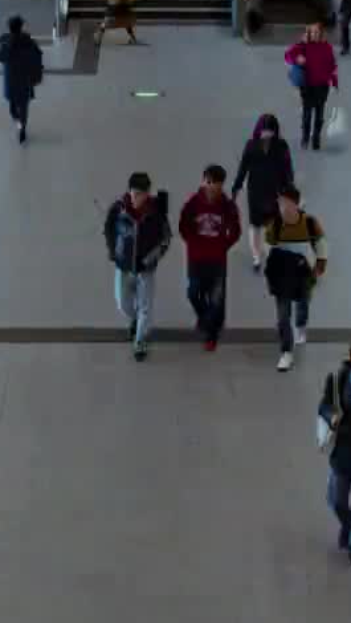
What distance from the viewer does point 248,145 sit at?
44.2ft

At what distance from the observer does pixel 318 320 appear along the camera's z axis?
13056 mm

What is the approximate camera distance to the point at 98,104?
69.5ft

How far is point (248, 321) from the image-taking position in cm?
1306

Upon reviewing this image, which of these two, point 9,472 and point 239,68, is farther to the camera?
point 239,68

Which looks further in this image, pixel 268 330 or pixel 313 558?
pixel 268 330

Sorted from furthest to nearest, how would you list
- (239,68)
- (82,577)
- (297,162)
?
(239,68), (297,162), (82,577)

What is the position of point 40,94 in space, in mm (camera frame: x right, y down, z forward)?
(-1642, -2622, 21827)

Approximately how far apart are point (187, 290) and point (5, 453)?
2.94m

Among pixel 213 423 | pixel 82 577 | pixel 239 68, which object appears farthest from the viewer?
pixel 239 68

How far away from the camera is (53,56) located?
24663 mm

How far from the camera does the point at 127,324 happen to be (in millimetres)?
12882

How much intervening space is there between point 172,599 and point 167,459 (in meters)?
1.88

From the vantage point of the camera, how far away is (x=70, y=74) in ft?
76.1

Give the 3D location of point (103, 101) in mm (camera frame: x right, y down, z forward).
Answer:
(-852, -2486, 21365)

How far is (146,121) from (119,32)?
6.92 m

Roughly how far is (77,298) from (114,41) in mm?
12913

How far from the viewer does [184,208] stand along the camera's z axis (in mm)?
11921

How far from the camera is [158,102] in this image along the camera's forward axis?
2125 cm

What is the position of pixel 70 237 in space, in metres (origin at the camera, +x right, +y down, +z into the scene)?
(-0.89, -0.62, 15.18)

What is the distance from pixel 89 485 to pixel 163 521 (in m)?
0.62

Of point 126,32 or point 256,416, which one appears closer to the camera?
point 256,416

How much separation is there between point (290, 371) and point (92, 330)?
5.26 ft
